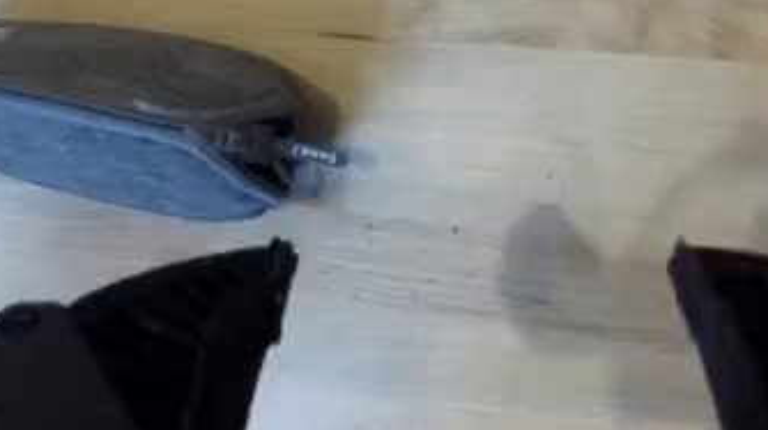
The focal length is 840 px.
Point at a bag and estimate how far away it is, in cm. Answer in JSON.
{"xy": [74, 116], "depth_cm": 37.6}
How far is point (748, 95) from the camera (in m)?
0.391
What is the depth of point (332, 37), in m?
0.442
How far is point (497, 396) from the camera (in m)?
0.415
